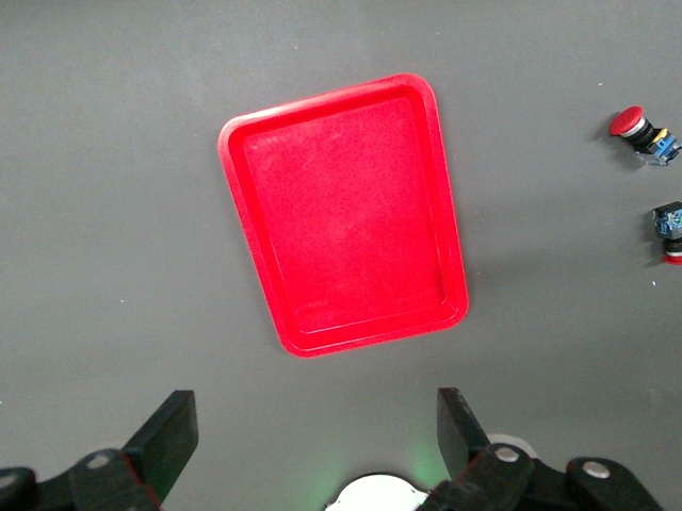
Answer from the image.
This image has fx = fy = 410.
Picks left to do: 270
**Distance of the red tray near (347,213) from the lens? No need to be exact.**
The depth is 22 in.

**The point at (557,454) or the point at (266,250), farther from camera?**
The farther one is the point at (557,454).

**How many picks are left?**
270 picks

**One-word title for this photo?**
Workspace

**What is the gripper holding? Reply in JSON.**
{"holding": null}

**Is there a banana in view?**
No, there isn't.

